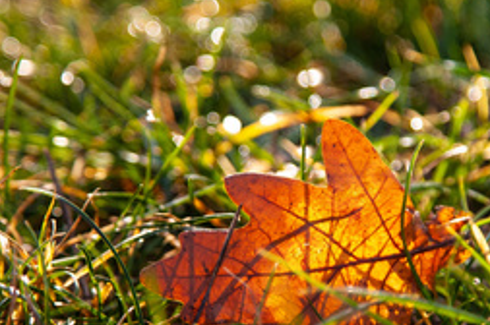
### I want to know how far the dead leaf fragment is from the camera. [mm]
~272 mm

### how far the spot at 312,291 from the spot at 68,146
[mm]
~121 mm

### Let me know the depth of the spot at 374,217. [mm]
~271 mm

